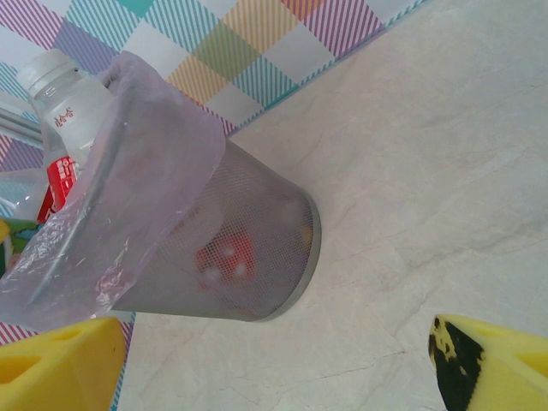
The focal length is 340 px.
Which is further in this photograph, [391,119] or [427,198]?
[391,119]

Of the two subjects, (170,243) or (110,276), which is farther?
(170,243)

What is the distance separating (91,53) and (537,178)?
66.2 cm

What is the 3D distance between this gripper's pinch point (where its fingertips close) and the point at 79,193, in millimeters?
200

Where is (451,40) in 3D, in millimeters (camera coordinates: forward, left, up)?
(394, -215, 196)

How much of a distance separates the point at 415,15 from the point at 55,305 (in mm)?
531

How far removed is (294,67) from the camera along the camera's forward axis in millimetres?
586

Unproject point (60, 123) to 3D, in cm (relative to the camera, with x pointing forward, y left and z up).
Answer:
(24.9, 15.6, 6.2)

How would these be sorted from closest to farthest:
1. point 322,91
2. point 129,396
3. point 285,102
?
point 322,91
point 285,102
point 129,396

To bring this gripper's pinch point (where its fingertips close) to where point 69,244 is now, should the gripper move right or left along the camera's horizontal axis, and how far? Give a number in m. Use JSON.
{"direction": "left", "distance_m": 0.144}

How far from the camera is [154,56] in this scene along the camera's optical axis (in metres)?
0.581

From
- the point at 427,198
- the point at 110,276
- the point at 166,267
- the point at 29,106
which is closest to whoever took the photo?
the point at 110,276

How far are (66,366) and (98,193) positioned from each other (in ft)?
0.625

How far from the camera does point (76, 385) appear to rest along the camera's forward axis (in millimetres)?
72

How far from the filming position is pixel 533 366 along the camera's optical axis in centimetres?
6.9

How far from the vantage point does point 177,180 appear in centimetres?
27.8

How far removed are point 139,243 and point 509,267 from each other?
11.98 inches

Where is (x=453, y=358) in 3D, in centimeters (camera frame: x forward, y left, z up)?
(8.2, -4.5, -3.7)

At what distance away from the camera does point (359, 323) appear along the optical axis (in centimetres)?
35.9

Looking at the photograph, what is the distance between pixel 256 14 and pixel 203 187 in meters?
0.348

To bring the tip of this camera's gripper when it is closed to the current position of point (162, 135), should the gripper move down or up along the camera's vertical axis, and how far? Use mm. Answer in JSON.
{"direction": "up", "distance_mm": 92}

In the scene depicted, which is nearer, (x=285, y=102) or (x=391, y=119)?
(x=391, y=119)

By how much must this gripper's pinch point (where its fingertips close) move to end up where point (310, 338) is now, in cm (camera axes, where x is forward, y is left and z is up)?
(30.4, -4.6, -12.1)

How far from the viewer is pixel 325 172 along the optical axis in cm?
47.3

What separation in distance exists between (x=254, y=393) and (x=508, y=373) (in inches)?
16.83

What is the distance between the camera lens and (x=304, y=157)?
517 mm

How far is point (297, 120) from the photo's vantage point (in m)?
0.563
